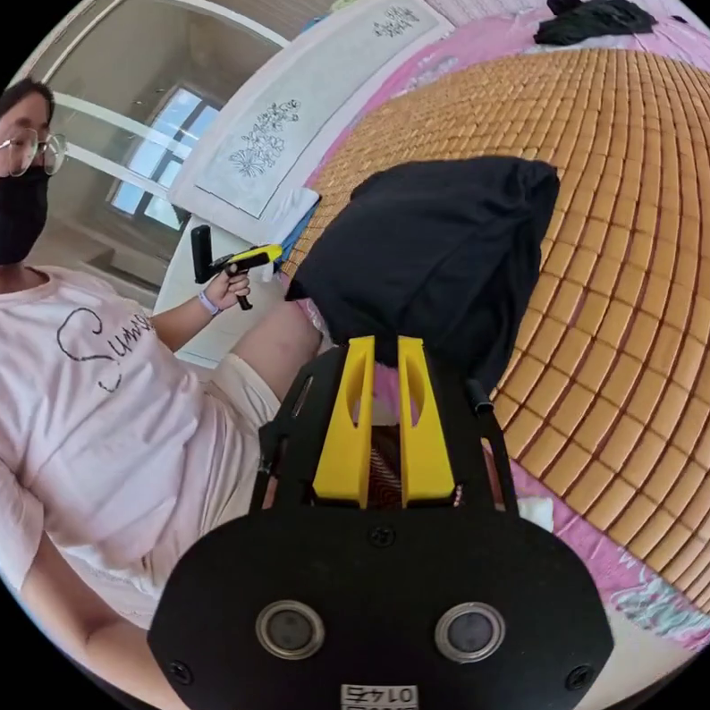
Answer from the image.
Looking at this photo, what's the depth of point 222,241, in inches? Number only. 36.6
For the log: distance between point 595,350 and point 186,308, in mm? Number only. 664
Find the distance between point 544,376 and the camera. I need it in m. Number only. 0.156
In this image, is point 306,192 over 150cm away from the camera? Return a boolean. False
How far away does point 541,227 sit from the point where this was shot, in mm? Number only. 169
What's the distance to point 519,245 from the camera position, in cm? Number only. 17.5
